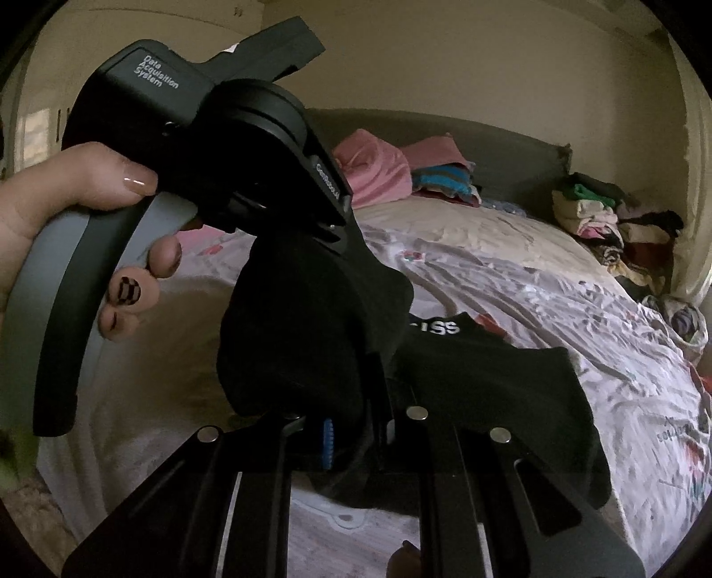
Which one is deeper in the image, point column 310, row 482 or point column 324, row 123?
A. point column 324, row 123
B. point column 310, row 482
A. point column 324, row 123
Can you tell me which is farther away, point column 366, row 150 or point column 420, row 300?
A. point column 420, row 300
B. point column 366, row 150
B. point column 366, row 150
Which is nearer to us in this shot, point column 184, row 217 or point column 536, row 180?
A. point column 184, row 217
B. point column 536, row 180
A. point column 184, row 217
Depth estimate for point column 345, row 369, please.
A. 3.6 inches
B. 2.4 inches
A. 3.6 inches
